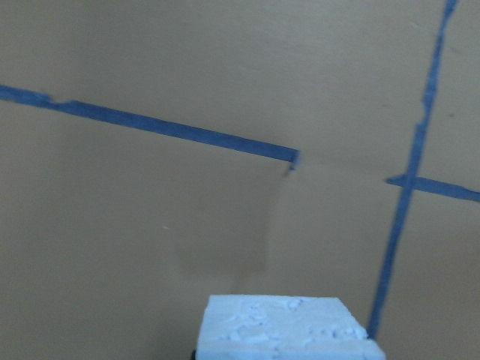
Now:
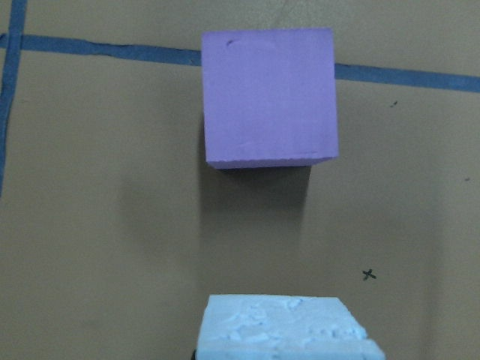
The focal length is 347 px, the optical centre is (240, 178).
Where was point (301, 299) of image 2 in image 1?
moved
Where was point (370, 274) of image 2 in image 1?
out of view
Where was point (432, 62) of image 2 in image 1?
out of view
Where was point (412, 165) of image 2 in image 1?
out of view
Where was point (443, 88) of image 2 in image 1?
out of view
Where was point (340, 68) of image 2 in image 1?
out of view
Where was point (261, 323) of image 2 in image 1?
moved
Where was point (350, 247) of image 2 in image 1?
out of view
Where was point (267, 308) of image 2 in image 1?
moved
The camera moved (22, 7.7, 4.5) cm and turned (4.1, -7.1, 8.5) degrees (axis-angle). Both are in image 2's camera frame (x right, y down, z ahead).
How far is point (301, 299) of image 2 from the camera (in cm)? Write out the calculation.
In image 1: it moved, so can't triangulate
Depth ≈ 15.2 cm
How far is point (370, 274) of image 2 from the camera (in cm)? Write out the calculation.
In image 1: out of view, so can't triangulate
Depth ≈ 21.5 cm
